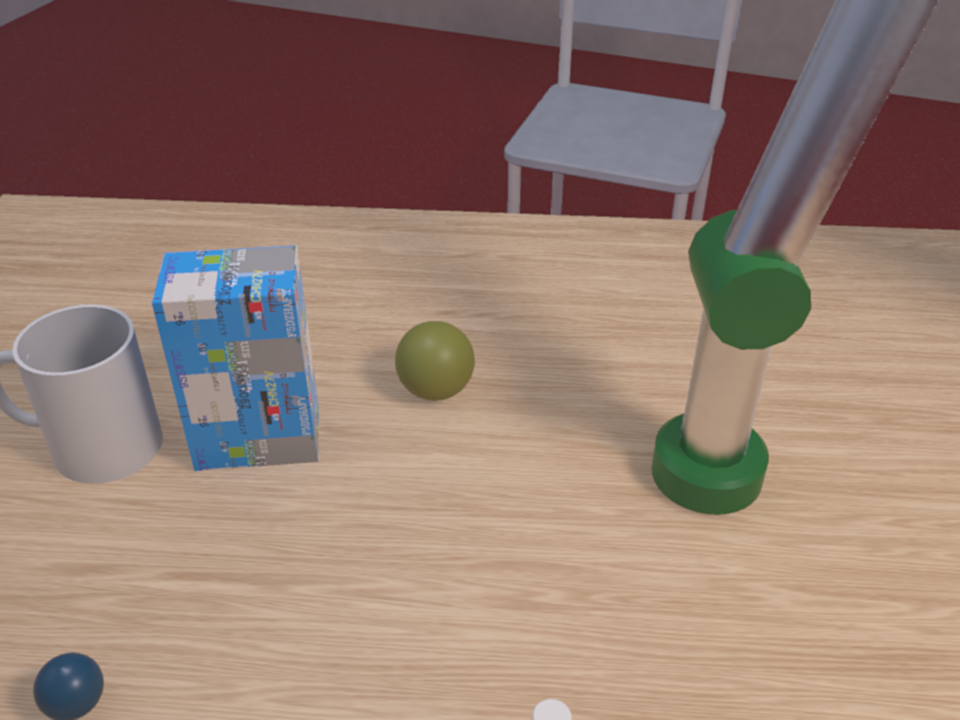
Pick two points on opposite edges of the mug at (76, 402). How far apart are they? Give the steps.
Actual size ~ 13.4 cm
Edges: (52, 312), (98, 483)
Size in pixels = sqrt((98 - 52)**2 + (483 - 312)**2) = 177 px
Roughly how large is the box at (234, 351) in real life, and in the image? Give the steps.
Actual size ~ 17.1 cm
Edges: (221, 250), (250, 466)
Size in pixels = sqrt((250 - 221)**2 + (466 - 250)**2) = 218 px
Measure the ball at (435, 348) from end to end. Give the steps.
Actual size ~ 6.4 cm
Edges: (435, 321), (435, 400)
Size in pixels = 400 - 321 = 79 px
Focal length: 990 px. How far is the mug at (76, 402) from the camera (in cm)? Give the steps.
Depth = focal length * actual size / size in pixels = 990 * 13.4 / 177 = 74.9 cm
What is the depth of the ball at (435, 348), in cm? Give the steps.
Depth = focal length * actual size / size in pixels = 990 * 6.4 / 79 = 80.2 cm
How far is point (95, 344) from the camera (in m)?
0.775
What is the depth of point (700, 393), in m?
0.693
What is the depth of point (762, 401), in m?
0.834
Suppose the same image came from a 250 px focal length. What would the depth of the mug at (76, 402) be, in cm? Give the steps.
Depth = focal length * actual size / size in pixels = 250 * 13.4 / 177 = 18.9 cm
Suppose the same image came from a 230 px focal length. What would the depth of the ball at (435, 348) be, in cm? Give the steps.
Depth = focal length * actual size / size in pixels = 230 * 6.4 / 79 = 18.6 cm
